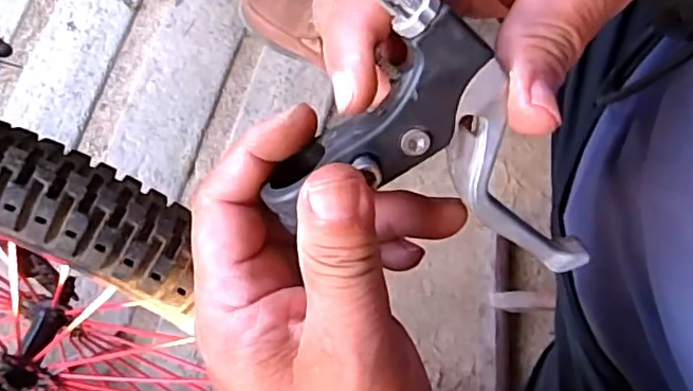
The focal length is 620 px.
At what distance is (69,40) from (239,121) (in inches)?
10.35

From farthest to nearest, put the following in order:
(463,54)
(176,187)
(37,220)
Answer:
(176,187) → (37,220) → (463,54)

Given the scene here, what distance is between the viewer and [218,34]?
2.704 feet

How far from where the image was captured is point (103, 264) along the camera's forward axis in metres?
0.287

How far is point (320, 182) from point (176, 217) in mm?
151

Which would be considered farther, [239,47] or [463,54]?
[239,47]

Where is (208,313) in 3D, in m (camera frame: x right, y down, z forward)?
(-0.044, 0.038, 0.195)

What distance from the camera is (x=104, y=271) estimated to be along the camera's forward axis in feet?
0.950

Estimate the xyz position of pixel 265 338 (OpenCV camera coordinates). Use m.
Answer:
(-0.026, 0.045, 0.193)

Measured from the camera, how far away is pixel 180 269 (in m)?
0.300

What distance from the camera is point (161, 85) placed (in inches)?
31.41

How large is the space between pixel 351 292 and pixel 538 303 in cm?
57.5

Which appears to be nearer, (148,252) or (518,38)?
(518,38)

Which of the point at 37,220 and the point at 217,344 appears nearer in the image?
the point at 217,344

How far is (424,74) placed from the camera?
0.185 meters

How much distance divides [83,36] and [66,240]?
0.629 metres

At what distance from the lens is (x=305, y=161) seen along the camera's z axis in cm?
21.2

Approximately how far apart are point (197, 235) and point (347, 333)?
0.195ft

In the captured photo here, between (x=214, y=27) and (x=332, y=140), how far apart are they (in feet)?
2.232

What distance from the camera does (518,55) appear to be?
19.3cm

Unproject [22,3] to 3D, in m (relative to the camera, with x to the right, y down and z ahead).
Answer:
(-0.450, -0.267, 0.824)

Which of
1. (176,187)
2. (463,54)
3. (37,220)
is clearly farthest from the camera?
(176,187)

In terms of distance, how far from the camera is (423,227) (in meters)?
0.224
